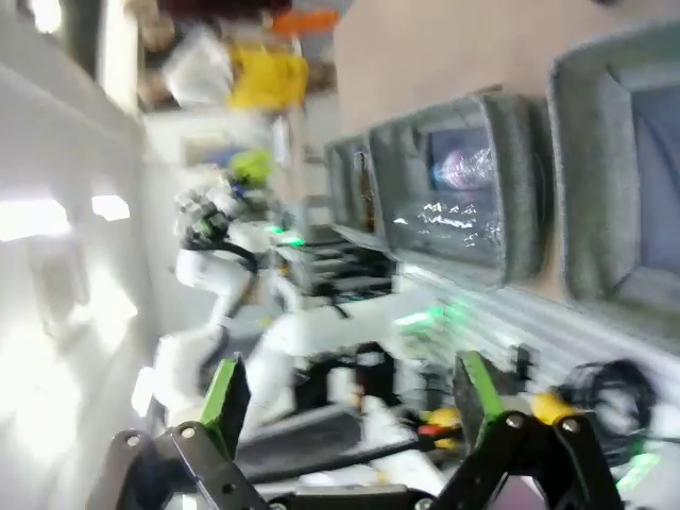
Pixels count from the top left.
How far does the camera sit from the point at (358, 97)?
Around 88.5 centimetres.

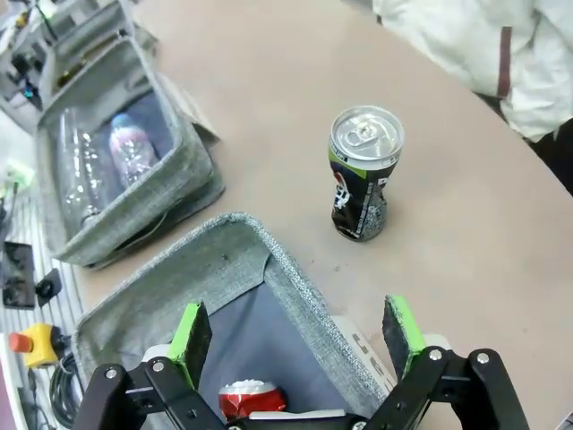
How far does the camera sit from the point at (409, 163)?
Around 35.4 centimetres.

